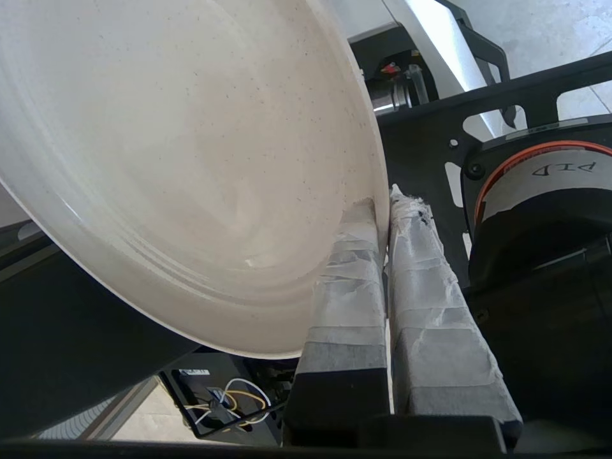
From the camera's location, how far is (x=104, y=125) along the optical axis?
21.5 cm

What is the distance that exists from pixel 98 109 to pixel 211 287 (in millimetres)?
105

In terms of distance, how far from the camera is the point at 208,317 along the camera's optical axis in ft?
0.744

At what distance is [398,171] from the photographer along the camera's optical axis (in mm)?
264

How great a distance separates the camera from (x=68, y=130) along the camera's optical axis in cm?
21.5

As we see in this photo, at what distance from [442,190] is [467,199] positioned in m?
0.022

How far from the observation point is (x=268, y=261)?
8.51 inches

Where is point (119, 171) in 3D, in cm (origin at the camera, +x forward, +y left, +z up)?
(22.6, 9.7, 3.1)

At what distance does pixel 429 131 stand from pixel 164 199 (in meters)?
0.157

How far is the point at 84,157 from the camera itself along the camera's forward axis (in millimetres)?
222

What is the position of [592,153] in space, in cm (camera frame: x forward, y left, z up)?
(18.5, -13.9, 3.7)

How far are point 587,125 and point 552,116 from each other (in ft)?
0.071

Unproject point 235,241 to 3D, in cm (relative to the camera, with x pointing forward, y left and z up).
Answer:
(22.4, 3.7, -0.7)

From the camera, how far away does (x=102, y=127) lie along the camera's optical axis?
0.215 metres

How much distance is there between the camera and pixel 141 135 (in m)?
0.214

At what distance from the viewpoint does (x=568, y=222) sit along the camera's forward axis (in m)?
0.148

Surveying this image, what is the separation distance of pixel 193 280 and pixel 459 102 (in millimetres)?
183

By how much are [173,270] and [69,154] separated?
0.078m
